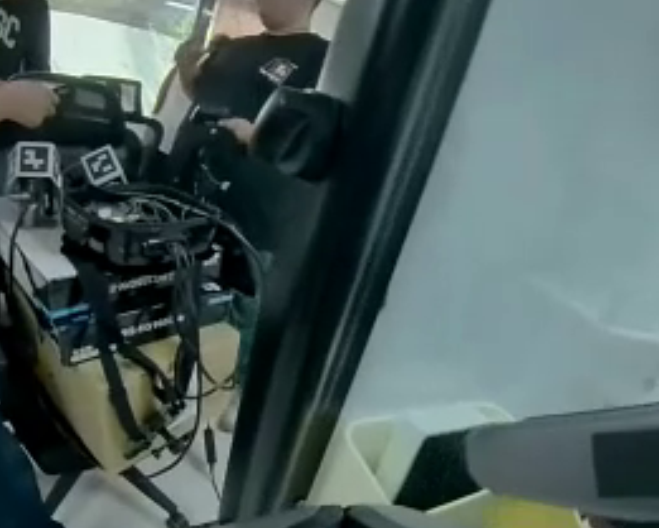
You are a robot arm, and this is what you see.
1. Guess how far the spot at pixel 501,306 is from the lens.
1) 18.5 cm
2) 8.2 cm
3) 27.8 cm
4) 12.3 cm
1
2. Is distance camera to the spot at pixel 541,241 smaller than 11 cm?
1) Yes
2) No
2
3. For the spot at pixel 501,294 and the spot at pixel 369,223, whose distance to the camera is larger?
1) the spot at pixel 501,294
2) the spot at pixel 369,223
1
